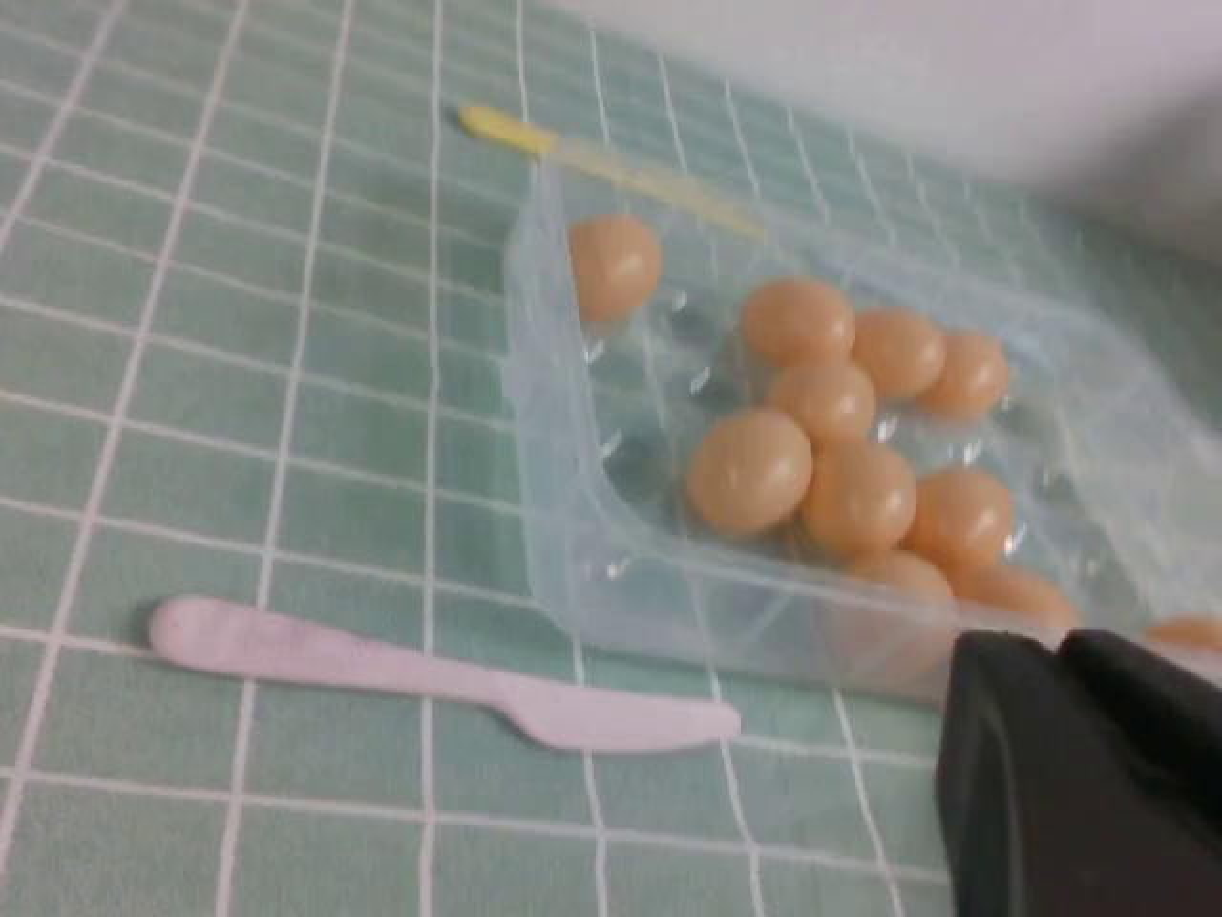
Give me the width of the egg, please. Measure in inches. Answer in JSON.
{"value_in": 1.9}

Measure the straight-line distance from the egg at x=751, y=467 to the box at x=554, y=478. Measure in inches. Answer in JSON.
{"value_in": 3.1}

